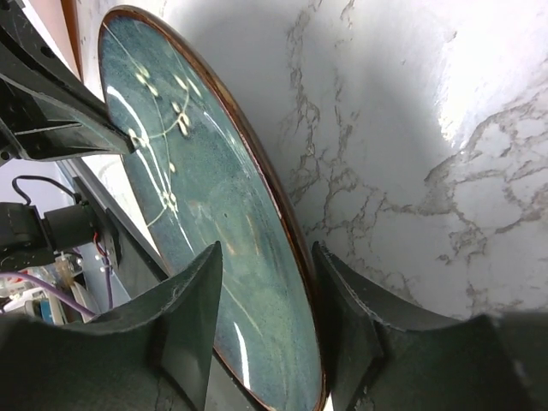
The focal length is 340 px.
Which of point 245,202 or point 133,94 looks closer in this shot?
point 245,202

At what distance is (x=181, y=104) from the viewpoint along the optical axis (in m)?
0.174

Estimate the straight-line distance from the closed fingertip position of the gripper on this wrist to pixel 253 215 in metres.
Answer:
0.023

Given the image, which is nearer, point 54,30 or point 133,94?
point 133,94

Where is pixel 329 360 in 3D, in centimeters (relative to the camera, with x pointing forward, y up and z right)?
(11.4, -5.2, 1.9)

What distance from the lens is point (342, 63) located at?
116 mm

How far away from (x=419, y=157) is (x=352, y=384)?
6.9 cm

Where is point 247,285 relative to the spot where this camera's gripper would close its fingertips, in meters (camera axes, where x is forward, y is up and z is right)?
(0.037, -0.023, -0.012)

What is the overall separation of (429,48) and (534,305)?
7.7 centimetres

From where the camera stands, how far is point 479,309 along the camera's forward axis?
10.3 cm

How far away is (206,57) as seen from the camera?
0.178 metres

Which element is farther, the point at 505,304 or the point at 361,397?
the point at 505,304

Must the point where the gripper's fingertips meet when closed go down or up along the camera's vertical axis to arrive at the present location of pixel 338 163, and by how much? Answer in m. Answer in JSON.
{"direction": "up", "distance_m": 0.037}

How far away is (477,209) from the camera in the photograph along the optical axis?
96 mm

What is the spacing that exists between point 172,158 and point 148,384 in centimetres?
16.2

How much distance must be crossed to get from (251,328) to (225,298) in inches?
1.10

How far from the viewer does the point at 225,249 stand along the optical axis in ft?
0.651

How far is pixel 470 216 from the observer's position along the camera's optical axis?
0.098m

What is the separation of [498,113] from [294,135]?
7.7cm

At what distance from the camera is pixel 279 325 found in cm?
16.7

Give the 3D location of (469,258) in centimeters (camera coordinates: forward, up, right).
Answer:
(10.1, -1.6, 6.0)

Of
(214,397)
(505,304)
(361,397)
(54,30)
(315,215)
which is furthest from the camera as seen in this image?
(54,30)

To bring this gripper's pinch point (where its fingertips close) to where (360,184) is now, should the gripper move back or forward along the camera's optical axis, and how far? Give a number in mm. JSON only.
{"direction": "back", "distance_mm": 24}

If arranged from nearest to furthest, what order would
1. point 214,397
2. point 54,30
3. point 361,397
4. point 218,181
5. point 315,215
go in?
point 361,397 → point 315,215 → point 218,181 → point 214,397 → point 54,30

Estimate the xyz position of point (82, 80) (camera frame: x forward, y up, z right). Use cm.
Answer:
(37.8, 14.3, -21.7)

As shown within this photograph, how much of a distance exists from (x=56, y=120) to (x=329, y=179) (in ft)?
0.665

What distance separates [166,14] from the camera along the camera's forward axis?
19.8 cm
